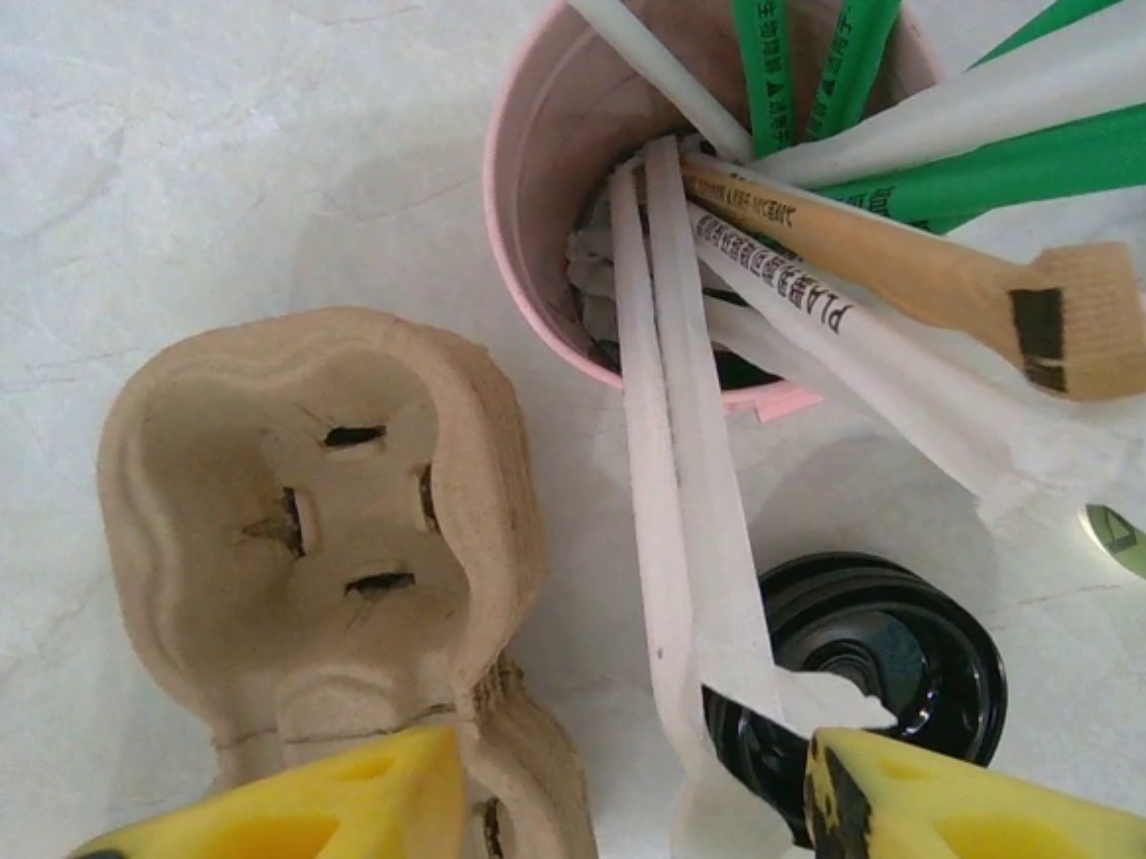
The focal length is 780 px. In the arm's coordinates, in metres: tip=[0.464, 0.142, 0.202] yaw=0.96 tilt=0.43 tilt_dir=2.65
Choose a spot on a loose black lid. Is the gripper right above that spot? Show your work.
Loose black lid: pixel (896, 670)
Going straight down, the gripper lands at: (658, 556)
Gap right in the picture ≈ 0.077 m
Gap up in the picture ≈ -0.035 m
Picture right, in the arm's axes = (cos(yaw), sin(yaw)) = (cos(0.96), sin(0.96)) = (0.574, 0.819)
Picture up, in the arm's axes = (-sin(yaw), cos(yaw)) = (-0.819, 0.574)
Move = gap right × picture right + gap up × picture up = 0.077 × (0.574, 0.819) + (-0.035) × (-0.819, 0.574) = (0.073, 0.043) m
New position = tip + move = (0.464, 0.142) + (0.073, 0.043) = (0.537, 0.185) m
Distance to move = √(0.073² + 0.043²) = 0.085 m
Lined up (within 0.02 m)? 0.085 ≥ 0.02, so no
